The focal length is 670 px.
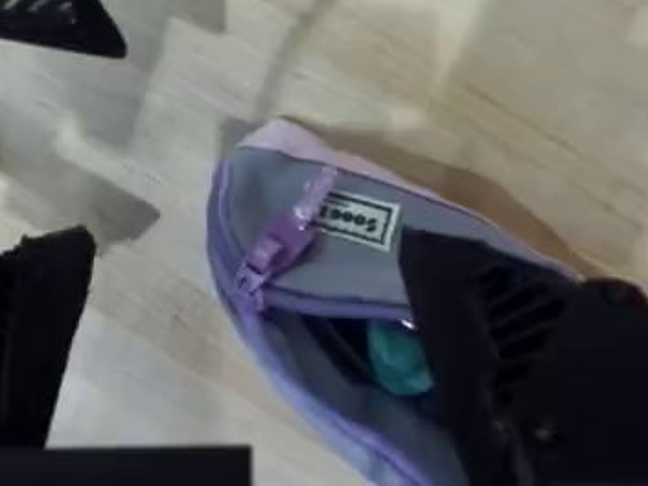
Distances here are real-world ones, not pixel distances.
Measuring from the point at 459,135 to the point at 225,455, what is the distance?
23.7cm

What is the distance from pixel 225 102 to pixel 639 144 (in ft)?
0.600

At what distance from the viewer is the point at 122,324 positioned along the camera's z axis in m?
0.371

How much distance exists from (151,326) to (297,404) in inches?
5.54

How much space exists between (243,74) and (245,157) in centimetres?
5.1

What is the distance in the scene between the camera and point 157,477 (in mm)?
96

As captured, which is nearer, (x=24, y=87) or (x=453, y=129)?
(x=453, y=129)

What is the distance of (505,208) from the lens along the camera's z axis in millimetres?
318

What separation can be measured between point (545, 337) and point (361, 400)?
0.146 meters

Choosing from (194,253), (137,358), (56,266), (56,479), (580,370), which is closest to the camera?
(56,479)

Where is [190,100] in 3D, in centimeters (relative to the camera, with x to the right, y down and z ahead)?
(-6.6, -7.0, 32.3)

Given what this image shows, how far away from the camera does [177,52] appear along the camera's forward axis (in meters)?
0.317

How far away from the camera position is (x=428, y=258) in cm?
16.9

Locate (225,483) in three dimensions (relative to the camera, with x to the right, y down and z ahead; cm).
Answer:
(-1.4, 3.4, 9.7)

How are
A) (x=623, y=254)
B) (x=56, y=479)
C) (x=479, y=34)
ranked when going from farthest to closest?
(x=623, y=254) > (x=479, y=34) > (x=56, y=479)

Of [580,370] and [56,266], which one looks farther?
[56,266]

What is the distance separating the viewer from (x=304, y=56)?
30.9cm

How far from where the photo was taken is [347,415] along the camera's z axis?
0.844 feet

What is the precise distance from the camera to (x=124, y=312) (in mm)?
368

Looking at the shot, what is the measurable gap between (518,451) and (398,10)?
229mm

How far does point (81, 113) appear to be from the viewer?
33.4 cm

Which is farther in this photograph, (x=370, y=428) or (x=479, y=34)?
(x=479, y=34)

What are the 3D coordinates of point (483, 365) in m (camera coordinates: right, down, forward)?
(0.030, 0.023, 0.135)
